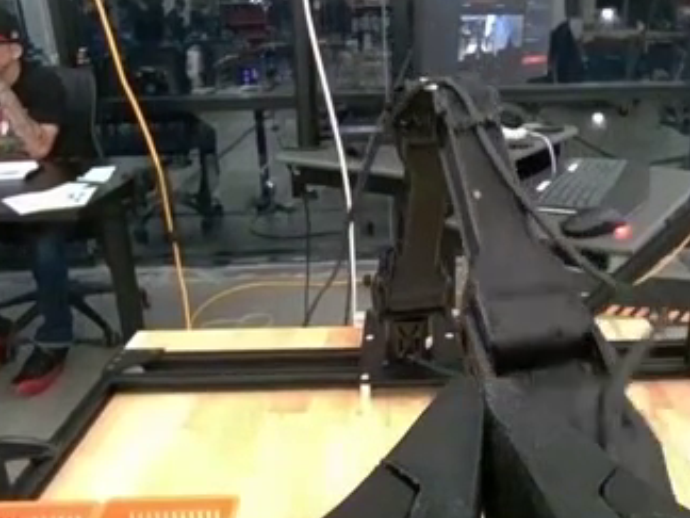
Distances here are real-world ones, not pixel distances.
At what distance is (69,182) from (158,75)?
1.504 metres

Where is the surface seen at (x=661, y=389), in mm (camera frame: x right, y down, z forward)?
(370, 152, 767)

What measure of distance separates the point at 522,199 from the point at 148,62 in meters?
3.310

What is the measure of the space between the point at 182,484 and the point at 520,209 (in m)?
0.439

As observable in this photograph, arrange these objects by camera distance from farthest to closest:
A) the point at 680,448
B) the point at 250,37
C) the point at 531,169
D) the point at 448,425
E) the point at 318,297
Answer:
the point at 250,37 → the point at 318,297 → the point at 531,169 → the point at 680,448 → the point at 448,425

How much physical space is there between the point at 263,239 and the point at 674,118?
2.106 metres

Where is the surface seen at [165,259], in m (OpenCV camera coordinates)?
(-0.855, 0.005, 3.430)

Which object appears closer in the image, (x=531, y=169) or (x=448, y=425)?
(x=448, y=425)

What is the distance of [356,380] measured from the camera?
32.34 inches

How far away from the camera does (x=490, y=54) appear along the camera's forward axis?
4.535 ft

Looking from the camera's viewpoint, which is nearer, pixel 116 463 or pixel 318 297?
pixel 116 463

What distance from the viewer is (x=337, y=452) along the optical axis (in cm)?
70.6

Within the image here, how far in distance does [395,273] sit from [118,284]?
174.7 cm

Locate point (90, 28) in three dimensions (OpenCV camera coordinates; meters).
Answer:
(-1.118, -1.017, 3.231)

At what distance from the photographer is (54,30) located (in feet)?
10.229

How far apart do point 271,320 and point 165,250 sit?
0.883 meters

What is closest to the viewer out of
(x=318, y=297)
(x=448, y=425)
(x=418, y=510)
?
(x=418, y=510)

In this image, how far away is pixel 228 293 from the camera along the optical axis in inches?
123.11

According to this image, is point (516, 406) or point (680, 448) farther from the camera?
point (680, 448)

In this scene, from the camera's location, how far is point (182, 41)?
3.402 m

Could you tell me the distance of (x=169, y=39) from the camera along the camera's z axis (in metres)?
3.405

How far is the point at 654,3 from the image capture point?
3104 millimetres

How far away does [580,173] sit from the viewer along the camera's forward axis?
1331 mm
